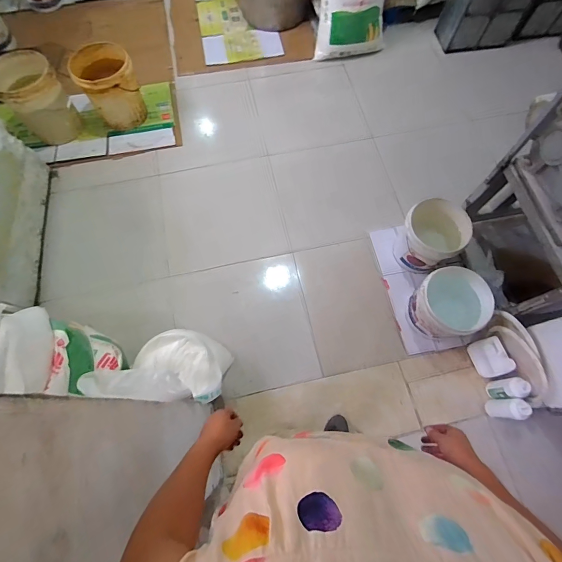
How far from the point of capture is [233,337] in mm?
1461

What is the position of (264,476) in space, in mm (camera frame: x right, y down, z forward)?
(-15, 182, 307)

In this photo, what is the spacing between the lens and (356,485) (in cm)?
29.7

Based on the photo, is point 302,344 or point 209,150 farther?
point 209,150

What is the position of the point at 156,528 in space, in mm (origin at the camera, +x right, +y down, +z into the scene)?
(-137, 273, 363)

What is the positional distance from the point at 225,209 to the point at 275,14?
127.8 centimetres

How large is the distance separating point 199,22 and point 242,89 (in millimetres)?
731

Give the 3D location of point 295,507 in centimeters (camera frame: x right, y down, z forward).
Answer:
(1.1, 18.1, 26.3)

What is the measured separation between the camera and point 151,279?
158.8 centimetres

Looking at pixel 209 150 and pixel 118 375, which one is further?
pixel 209 150

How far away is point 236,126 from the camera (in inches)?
73.92

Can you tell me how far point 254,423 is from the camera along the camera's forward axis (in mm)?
1364

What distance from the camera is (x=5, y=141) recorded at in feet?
4.805

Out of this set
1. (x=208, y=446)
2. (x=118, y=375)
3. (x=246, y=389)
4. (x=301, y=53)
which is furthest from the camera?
(x=301, y=53)

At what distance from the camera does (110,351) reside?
123.4 cm

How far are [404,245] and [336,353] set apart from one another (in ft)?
2.036

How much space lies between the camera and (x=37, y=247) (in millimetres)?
1551

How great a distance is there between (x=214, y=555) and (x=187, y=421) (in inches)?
30.59

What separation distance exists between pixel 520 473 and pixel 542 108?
1405 millimetres

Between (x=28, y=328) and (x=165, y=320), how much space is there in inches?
23.84

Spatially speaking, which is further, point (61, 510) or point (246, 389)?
point (246, 389)

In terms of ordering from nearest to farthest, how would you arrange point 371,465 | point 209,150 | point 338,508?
point 338,508
point 371,465
point 209,150

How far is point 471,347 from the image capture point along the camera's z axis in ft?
4.800
